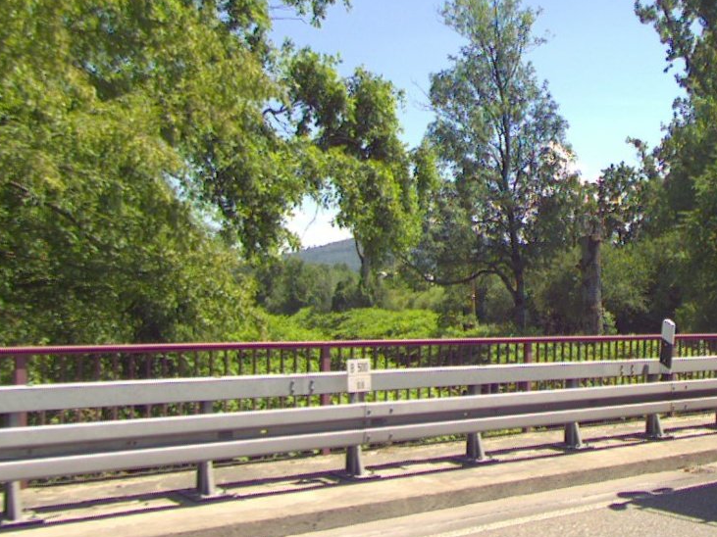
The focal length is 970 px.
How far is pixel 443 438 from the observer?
950 centimetres

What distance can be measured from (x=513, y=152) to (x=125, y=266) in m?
50.2

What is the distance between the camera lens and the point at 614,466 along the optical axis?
8.57 meters

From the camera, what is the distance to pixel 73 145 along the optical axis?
34.9 feet

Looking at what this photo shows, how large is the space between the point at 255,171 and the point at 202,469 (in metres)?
7.07

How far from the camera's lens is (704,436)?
391 inches

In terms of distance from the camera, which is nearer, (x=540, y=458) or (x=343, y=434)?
(x=343, y=434)

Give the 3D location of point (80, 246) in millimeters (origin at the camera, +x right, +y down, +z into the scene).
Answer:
(-3512, -255, 12713)

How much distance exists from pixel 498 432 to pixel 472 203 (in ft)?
159

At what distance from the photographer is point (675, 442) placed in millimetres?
9503

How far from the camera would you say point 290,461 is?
8.20 m

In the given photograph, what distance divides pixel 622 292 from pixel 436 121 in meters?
22.4

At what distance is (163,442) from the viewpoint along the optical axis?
256 inches

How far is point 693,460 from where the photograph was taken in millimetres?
9272

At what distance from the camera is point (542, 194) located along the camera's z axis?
59686 mm

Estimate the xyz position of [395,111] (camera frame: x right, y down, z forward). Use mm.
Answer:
(683, -2685, 17482)

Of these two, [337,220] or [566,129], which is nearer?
[337,220]

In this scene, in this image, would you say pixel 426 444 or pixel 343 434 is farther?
pixel 426 444

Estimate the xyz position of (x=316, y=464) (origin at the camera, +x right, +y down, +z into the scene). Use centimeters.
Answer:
(-34, 158, 806)

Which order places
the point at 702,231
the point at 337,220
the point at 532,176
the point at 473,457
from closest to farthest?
1. the point at 473,457
2. the point at 337,220
3. the point at 702,231
4. the point at 532,176

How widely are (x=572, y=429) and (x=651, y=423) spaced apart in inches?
52.0

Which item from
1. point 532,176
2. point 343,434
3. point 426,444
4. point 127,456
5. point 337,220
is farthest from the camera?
point 532,176

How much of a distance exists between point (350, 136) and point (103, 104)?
270 inches
